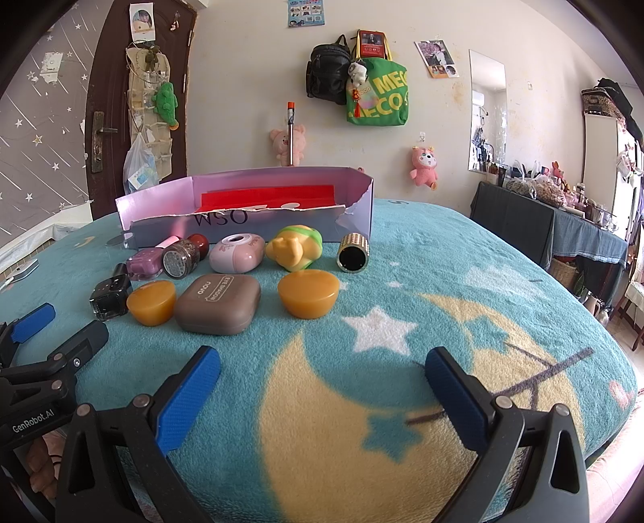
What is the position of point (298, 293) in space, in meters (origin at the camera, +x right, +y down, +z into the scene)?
(-0.014, 0.008, 0.140)

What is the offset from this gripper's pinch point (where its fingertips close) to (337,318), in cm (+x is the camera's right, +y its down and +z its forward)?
(0.7, -1.3, 1.6)

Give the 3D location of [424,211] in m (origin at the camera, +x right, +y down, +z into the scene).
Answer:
(0.190, -0.127, 0.421)

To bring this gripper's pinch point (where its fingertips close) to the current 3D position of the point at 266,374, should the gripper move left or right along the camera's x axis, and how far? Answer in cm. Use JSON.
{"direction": "left", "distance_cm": 2.7}

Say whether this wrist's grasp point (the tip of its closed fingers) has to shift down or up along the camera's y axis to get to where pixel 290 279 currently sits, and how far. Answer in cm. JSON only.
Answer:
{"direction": "up", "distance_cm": 3.7}

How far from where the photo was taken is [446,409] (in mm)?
79

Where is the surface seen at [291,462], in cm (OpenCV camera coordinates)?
(-1.1, 6.4, 6.9)

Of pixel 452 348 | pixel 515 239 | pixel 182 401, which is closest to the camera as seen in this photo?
pixel 182 401

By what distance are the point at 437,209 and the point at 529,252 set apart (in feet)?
2.590

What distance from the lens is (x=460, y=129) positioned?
1.104 meters

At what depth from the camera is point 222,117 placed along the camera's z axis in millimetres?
1121

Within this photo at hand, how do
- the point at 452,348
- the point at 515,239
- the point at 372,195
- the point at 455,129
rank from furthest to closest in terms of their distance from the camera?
the point at 455,129
the point at 515,239
the point at 372,195
the point at 452,348

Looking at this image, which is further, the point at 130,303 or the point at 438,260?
the point at 438,260

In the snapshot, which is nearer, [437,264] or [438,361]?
[438,361]

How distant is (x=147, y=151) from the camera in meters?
0.760

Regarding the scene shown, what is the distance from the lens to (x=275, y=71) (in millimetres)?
989

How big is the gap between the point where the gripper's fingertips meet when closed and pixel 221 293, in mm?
66

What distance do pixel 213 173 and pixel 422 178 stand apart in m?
1.140

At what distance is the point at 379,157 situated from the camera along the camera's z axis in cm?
122.9

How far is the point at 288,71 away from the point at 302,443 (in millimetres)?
1524

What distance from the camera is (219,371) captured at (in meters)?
0.103

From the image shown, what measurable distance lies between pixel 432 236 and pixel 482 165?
1416 mm

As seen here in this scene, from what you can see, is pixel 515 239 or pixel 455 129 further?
pixel 455 129

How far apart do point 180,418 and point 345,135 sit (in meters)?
1.398

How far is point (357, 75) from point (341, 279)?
1144mm

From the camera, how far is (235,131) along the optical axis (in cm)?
117.1

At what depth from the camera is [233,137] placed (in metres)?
1.187
